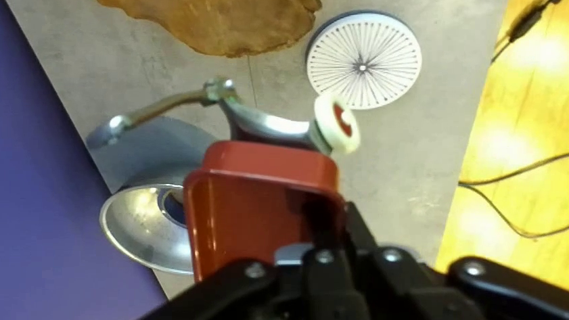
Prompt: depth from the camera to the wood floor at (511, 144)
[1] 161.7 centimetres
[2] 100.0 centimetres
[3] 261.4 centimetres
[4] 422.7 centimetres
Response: [1]

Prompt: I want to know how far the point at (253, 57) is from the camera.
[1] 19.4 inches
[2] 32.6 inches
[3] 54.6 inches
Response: [1]

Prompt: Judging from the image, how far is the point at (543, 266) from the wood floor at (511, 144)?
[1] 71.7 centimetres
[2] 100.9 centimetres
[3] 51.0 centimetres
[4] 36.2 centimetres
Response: [1]

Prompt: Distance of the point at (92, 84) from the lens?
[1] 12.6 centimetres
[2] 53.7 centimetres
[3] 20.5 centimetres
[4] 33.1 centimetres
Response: [2]

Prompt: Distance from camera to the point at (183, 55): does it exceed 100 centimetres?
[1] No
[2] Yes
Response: [1]

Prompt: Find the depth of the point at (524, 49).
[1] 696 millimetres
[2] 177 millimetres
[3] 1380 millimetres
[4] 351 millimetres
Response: [3]

